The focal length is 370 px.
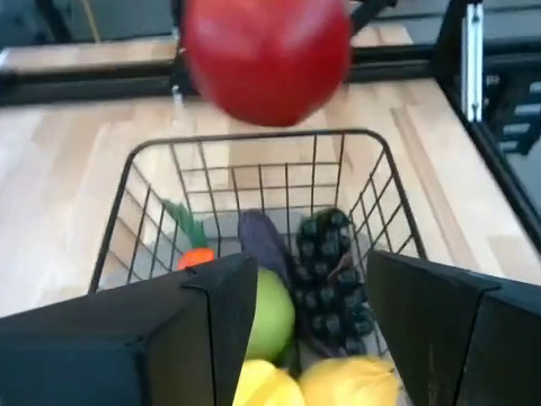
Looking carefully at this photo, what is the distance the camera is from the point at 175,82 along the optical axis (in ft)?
1.782

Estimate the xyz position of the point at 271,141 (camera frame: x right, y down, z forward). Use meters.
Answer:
(0.001, -0.084, 0.501)

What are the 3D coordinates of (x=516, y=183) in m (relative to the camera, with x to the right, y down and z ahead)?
(0.297, -0.024, 0.429)

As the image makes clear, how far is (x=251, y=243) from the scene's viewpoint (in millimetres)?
348

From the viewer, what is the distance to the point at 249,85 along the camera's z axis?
184mm

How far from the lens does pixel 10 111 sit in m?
0.558

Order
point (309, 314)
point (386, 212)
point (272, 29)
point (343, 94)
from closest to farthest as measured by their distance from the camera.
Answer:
point (272, 29) < point (309, 314) < point (386, 212) < point (343, 94)

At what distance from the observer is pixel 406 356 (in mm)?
87

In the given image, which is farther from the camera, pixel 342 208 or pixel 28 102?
pixel 28 102

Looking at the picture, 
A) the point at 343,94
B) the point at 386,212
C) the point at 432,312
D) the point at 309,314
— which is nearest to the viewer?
the point at 432,312

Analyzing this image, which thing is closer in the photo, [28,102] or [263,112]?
[263,112]

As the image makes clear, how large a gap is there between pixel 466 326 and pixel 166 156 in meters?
0.467

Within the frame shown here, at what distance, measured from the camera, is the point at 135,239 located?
412 mm

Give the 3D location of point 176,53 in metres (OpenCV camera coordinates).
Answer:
(-0.156, -0.249, 0.612)

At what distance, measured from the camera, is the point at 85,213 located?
1.435ft

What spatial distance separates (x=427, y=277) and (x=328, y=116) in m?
0.472

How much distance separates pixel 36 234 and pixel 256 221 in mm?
263

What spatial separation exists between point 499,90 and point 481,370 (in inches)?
26.69

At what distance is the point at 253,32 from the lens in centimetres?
17.1

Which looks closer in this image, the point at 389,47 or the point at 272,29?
the point at 272,29

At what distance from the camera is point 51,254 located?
0.407 m

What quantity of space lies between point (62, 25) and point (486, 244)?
2137 mm

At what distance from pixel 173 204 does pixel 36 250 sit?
17.2cm
